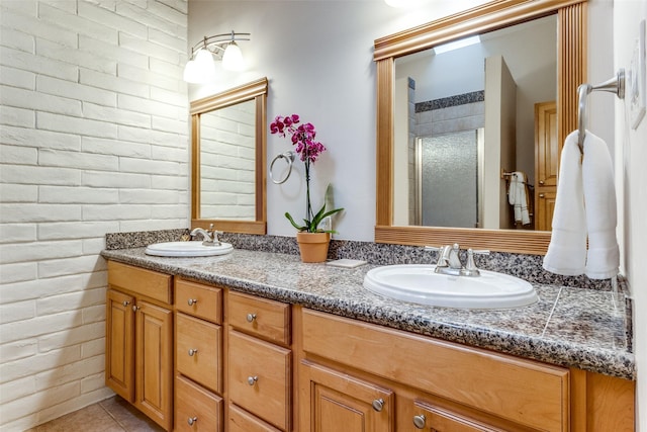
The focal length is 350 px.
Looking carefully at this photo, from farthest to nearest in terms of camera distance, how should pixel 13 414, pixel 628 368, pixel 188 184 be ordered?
pixel 188 184 > pixel 13 414 > pixel 628 368

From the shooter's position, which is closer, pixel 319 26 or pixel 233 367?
pixel 233 367

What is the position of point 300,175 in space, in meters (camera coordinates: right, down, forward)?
(-0.12, -0.21, 1.80)

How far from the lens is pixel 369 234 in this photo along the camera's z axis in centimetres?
155

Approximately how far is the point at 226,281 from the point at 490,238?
0.93m

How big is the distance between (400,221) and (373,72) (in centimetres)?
66

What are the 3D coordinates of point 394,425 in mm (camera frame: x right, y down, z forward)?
(174, 512, 861)

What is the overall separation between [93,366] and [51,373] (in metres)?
0.20

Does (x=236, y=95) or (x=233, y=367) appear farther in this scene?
(x=236, y=95)

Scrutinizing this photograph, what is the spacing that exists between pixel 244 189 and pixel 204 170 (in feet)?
1.35

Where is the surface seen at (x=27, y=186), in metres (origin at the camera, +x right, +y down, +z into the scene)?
(-1.44, -0.14, 1.71)

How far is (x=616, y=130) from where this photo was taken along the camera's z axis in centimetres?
101

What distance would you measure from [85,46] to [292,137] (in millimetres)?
1285

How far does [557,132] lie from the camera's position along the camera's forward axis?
1.12 metres

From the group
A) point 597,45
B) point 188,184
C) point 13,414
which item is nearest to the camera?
point 597,45

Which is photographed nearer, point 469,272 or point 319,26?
point 469,272

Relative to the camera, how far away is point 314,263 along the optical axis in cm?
153

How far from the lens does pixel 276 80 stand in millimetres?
1891

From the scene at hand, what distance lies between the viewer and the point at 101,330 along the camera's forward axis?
1987mm

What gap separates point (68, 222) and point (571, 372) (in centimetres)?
216

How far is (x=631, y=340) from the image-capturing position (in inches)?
24.6

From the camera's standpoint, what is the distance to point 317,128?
1712mm

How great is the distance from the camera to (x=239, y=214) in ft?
6.91
